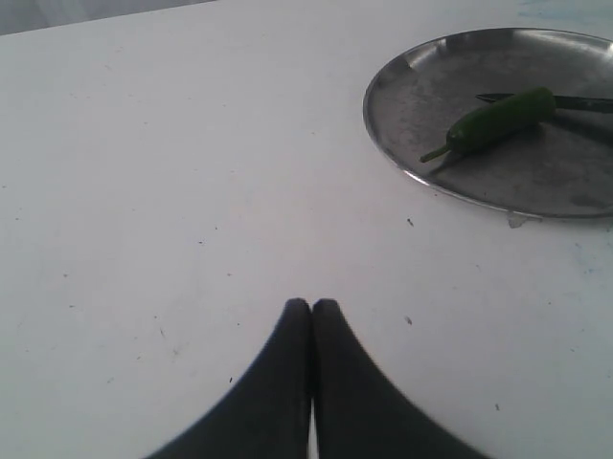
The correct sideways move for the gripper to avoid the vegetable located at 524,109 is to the left.
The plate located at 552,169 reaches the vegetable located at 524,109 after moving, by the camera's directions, 0.011 m to the left, 0.046 m up and 0.019 m forward.
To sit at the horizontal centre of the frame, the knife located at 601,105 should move left.
